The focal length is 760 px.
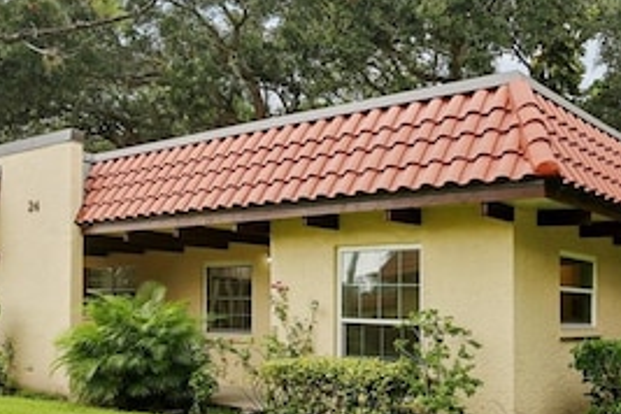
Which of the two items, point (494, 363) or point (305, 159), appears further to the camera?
point (305, 159)

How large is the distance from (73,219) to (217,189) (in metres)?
3.01

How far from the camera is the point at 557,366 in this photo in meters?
8.46

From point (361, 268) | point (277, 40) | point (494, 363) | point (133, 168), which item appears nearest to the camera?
point (494, 363)

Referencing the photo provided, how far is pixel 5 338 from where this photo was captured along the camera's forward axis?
13.2 meters

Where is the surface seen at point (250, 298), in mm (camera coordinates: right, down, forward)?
(-937, 1488, 12440)

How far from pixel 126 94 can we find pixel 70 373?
16459 mm

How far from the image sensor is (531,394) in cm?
797

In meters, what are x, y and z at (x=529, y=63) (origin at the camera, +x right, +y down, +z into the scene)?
(6.58, -4.29, 22.20)

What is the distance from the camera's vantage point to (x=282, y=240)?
33.9 ft

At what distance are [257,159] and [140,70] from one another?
15.5 meters

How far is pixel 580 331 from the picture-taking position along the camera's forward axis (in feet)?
29.6

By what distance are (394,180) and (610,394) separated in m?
3.28

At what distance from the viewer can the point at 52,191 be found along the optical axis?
1272 centimetres

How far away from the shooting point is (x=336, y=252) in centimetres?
971

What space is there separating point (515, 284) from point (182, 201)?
508 cm

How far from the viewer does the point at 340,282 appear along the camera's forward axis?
964cm

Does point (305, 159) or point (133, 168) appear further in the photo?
point (133, 168)

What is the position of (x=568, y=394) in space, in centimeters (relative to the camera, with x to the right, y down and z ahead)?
(305, 221, 863)

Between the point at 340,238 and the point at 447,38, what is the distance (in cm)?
1300

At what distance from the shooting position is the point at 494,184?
726cm

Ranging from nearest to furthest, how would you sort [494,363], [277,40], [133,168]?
1. [494,363]
2. [133,168]
3. [277,40]

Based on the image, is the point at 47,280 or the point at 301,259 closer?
the point at 301,259
